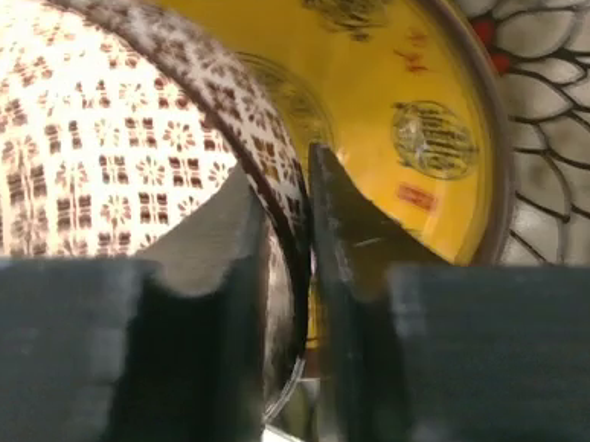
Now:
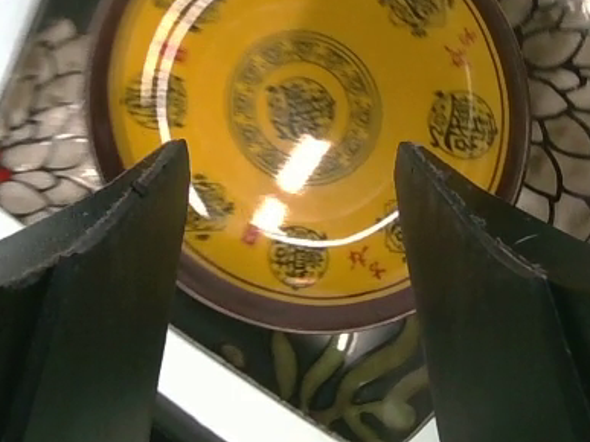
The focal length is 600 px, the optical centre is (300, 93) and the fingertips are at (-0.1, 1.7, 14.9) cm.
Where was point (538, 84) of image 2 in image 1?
[527, 79]
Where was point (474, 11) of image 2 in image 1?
[417, 7]
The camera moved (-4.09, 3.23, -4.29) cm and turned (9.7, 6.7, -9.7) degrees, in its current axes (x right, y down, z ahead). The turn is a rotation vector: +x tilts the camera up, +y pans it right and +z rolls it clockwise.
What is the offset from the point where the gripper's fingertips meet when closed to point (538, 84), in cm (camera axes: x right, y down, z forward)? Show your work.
Match in image 1: (527, 79)
Lens distortion: small
Without the rotation = (527, 79) rotated by (-9.7, -6.7, 9.7) degrees = (443, 212)
Shift in y = 212 - 84 = 128 px
Pixels from centre = 212 - 93 = 119 px
Depth = (focal length · move down - pixels from centre · move ahead) / shift = (600 · 3.23 - 119 · (-4.29)) / 128 = (1938 - (-510.51)) / 128 = 2448.51 / 128 = 19.1 cm
Right of the camera = (x - centre x) · depth / focal length = (538 - 300) · 19.1 / 600 = 7.6 cm
Down from the camera = (y - centre y) · depth / focal length = (84 - 93) · 19.1 / 600 = -0.3 cm
From the fingertips = (right, down, depth) - fingertips = (7.6, -0.3, 19.1) - (-0.1, 1.7, 14.9) = (7.7, -2.0, 4.2) cm
Between the fingers? no
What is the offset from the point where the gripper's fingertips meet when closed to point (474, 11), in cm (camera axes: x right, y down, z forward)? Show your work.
Match in image 1: (417, 7)
Lens distortion: small
Without the rotation = (417, 7) rotated by (-9.7, -6.7, 9.7) degrees = (349, 124)
Shift in x = 349 - 474 = -125 px
Pixels from centre = 349 - 300 = 49 px
Depth = (focal length · move right - pixels from centre · move ahead) / shift = (600 · (-4.09) - 49 · (-4.29)) / (-125) = (-2454 - (-210.21)) / (-125) = -2243.79 / (-125) = 18.0 cm
Right of the camera = (x - centre x) · depth / focal length = (474 - 300) · 18.0 / 600 = 5.2 cm
Down from the camera = (y - centre y) · depth / focal length = (11 - 93) · 18.0 / 600 = -2.5 cm
From the fingertips = (right, down, depth) - fingertips = (5.2, -2.5, 18.0) - (-0.1, 1.7, 14.9) = (5.3, -4.2, 3.1) cm
Between the fingers? no
